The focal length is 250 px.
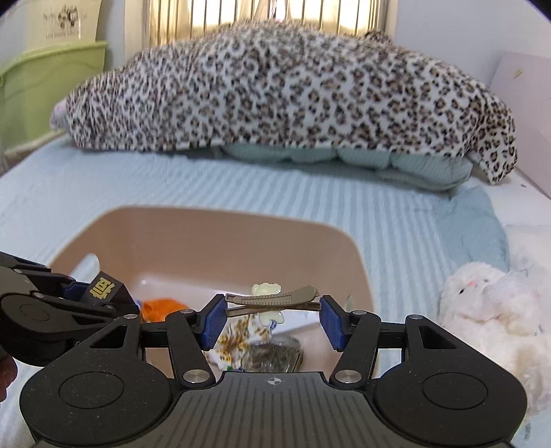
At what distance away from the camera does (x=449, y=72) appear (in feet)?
1.333

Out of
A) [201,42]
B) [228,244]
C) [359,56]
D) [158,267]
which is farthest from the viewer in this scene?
[201,42]

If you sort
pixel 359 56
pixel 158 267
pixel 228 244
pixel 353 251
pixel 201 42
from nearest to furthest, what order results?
pixel 353 251
pixel 228 244
pixel 158 267
pixel 359 56
pixel 201 42

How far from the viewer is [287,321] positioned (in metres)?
0.284

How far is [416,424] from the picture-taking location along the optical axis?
0.122 feet

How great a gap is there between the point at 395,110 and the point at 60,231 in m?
0.751

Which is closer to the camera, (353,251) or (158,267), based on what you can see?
(353,251)

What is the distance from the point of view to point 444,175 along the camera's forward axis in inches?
21.36

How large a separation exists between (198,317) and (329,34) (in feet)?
2.460

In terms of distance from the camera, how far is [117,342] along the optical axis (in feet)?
0.247

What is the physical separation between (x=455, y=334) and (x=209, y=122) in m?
0.644

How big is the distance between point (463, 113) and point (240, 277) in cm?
59.7

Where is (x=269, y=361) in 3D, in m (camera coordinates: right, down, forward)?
(-0.004, 0.114, 0.229)

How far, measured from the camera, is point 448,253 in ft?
1.343

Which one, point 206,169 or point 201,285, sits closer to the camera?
point 201,285

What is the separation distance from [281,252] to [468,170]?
24.09 inches

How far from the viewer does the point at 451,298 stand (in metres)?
0.268

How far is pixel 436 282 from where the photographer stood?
0.351m

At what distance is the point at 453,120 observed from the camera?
1.423 ft

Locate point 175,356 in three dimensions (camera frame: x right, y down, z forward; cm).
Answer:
(-2.9, 3.3, 6.6)

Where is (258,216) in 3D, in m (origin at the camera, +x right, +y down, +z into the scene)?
(-0.016, -0.026, 0.269)

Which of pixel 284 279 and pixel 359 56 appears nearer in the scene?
pixel 284 279

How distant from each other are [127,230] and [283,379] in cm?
30.5
